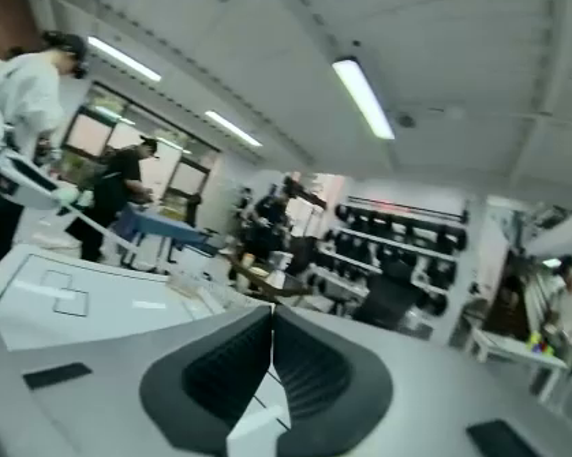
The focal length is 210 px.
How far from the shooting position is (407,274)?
1614 millimetres

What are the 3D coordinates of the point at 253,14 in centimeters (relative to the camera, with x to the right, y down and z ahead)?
(-28.4, -202.0, 134.0)

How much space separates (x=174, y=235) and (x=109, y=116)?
371.4cm

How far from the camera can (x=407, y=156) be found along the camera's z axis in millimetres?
3032

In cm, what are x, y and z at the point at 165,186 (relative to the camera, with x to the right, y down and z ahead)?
(-288.8, -97.5, 441.7)

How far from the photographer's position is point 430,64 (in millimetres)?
1314

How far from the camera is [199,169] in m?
4.824

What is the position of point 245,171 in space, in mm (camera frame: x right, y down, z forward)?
(-1087, -1519, 5263)

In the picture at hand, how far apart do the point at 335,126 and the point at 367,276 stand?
7.625 feet

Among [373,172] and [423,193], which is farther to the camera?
[423,193]

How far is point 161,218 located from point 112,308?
74.76 inches

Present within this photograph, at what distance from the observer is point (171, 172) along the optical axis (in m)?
4.406

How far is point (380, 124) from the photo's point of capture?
2.008m

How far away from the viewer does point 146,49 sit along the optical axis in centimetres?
187.1

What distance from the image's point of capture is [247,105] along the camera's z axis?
3115 millimetres

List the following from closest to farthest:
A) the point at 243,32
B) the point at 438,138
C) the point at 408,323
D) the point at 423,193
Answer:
the point at 243,32 → the point at 438,138 → the point at 408,323 → the point at 423,193

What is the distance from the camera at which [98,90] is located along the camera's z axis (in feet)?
9.014

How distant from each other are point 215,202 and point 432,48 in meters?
4.870

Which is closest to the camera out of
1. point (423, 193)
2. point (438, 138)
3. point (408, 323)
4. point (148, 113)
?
point (438, 138)

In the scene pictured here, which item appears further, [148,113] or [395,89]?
[148,113]

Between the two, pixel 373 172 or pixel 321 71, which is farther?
pixel 373 172

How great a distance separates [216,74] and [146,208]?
7.124 ft

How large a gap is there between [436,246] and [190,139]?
5.324 metres
